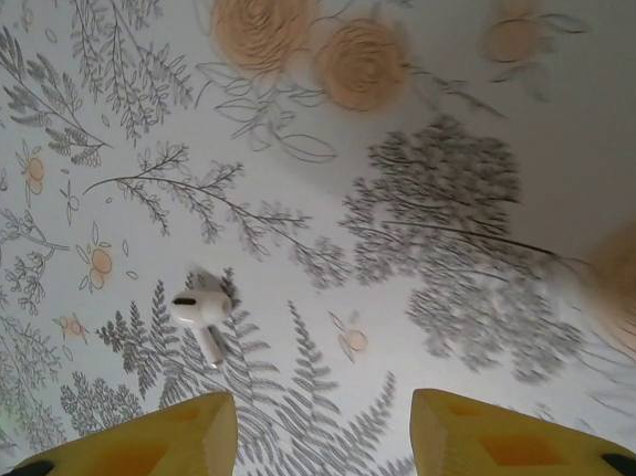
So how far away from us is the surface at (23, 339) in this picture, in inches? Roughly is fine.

Close to 9 inches.

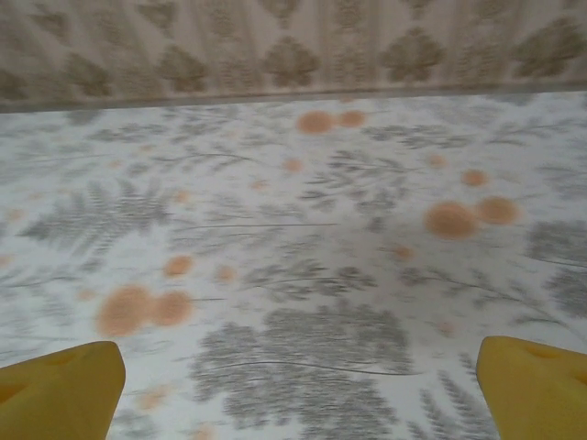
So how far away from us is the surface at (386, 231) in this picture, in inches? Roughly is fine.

Close to 12 inches.

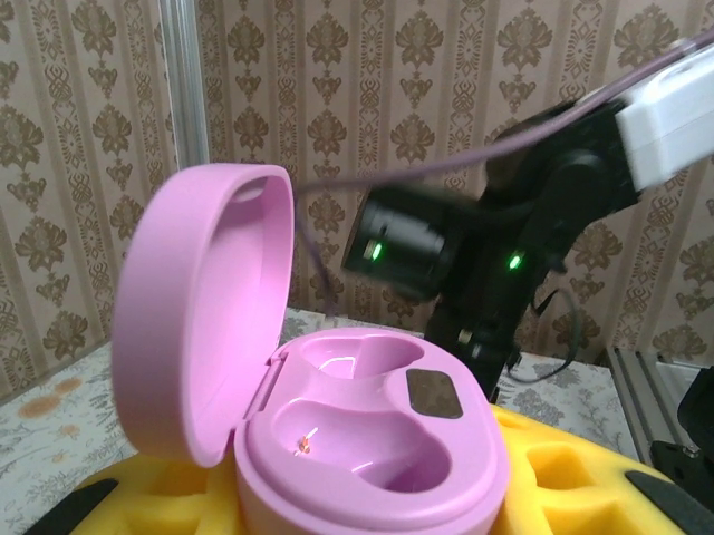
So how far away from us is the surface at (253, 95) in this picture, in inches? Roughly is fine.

Close to 28 inches.

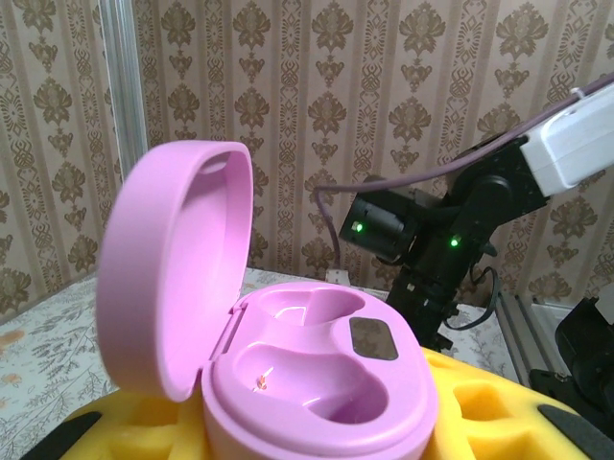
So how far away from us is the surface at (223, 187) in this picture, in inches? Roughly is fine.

Close to 3 inches.

